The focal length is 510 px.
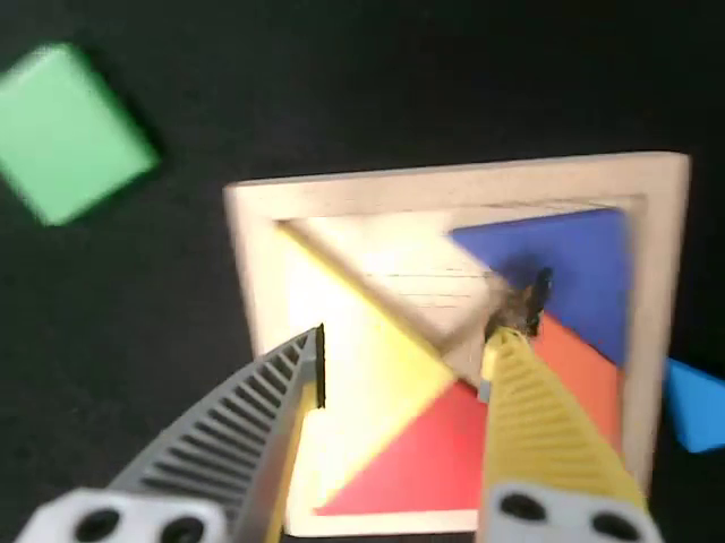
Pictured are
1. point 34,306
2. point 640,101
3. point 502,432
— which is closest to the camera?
point 502,432

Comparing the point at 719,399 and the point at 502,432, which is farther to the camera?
the point at 719,399

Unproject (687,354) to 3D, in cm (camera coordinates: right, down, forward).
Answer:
(10.1, 2.7, 15.4)

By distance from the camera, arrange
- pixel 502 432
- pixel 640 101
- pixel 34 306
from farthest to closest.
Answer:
1. pixel 34 306
2. pixel 640 101
3. pixel 502 432

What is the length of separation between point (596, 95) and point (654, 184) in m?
0.027

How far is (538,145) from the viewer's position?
5.28 inches

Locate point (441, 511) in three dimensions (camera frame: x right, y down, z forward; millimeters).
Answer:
(29, 80, 167)

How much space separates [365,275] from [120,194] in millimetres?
70

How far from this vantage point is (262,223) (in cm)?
13.2

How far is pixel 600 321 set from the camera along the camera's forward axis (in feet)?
0.473

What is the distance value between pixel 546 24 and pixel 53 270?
0.478ft

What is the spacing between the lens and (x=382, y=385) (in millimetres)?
152

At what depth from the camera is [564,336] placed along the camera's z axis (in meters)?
0.146

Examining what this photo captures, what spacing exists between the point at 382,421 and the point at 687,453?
0.098 m

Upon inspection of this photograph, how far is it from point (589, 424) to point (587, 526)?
1.07 inches

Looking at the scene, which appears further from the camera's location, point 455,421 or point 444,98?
point 455,421

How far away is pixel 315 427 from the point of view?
158mm

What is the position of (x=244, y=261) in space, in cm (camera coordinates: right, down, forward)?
(-2.9, -0.1, 14.0)

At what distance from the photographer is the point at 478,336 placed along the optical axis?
0.484 feet

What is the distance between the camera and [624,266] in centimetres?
13.8

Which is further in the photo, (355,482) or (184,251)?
(355,482)

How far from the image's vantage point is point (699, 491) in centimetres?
16.9

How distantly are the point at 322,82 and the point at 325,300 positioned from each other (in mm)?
57
